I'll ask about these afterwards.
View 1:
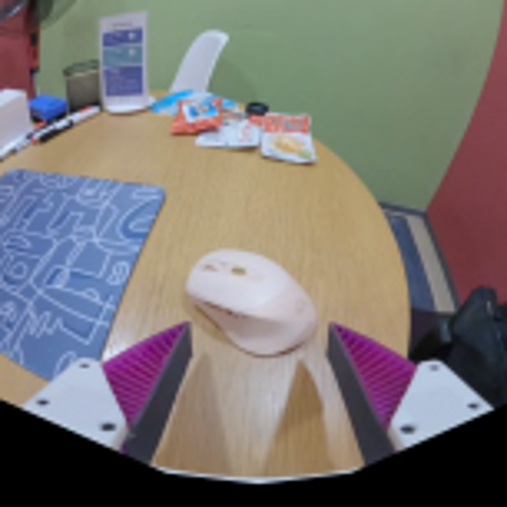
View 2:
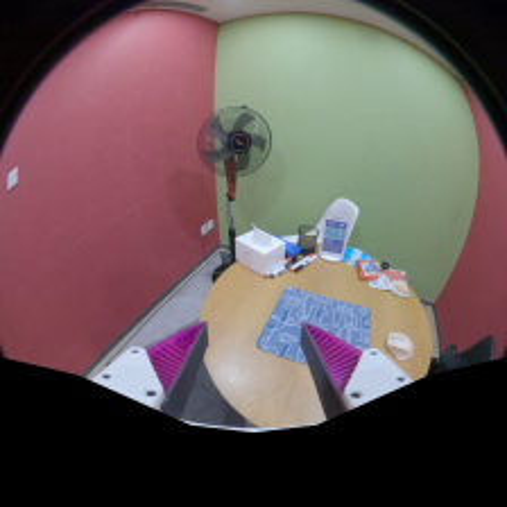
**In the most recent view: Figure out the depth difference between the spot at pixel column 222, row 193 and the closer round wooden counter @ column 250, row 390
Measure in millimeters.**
1425

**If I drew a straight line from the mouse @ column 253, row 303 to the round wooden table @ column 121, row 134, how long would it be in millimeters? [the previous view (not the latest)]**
384

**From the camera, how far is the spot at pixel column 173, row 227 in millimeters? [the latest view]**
1423

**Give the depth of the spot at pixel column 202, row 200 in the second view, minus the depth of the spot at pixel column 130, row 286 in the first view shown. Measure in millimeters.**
1403

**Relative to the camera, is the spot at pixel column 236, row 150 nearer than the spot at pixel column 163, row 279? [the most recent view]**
yes

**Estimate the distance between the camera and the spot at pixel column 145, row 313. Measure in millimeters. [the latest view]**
1335

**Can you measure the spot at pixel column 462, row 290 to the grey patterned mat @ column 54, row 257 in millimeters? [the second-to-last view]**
1544

